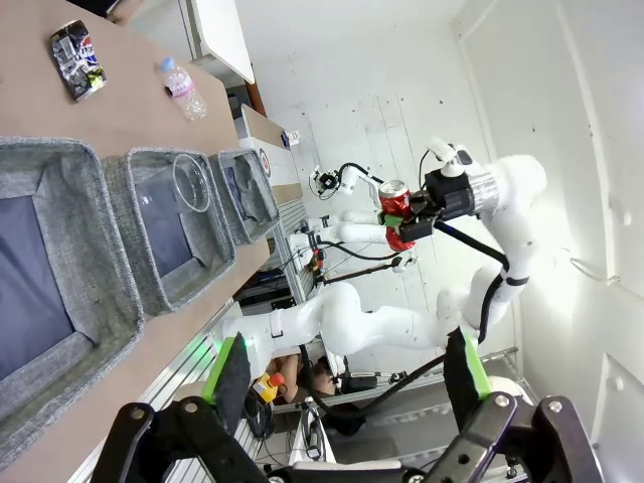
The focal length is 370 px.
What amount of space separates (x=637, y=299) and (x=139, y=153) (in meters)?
2.470

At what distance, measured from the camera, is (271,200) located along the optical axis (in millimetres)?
1032

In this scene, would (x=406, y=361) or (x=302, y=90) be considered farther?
(x=406, y=361)

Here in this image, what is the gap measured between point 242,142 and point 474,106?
99.12 inches

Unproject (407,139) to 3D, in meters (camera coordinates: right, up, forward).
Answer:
(0.790, 1.040, 3.405)

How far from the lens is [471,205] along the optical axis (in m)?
0.597

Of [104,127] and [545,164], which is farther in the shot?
[545,164]

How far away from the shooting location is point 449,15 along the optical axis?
2.847 metres

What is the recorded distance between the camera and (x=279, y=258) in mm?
2069

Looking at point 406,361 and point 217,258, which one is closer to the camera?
point 217,258

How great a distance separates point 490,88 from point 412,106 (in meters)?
0.801

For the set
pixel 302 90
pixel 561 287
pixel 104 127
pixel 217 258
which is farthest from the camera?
pixel 302 90

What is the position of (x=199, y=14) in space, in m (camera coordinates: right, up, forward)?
(-0.409, 0.751, 0.970)

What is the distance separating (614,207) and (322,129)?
2.644 m

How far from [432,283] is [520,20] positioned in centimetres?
258.4

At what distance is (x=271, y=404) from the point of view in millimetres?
1135

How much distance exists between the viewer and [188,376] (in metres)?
0.770

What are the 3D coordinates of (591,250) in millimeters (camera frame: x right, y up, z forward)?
(1817, -27, 2045)

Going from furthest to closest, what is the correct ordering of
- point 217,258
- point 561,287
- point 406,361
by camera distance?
1. point 406,361
2. point 561,287
3. point 217,258

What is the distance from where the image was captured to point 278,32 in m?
2.834

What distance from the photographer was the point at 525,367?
3.514 metres

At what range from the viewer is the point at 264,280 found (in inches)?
98.51

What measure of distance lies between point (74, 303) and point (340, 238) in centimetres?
182.0
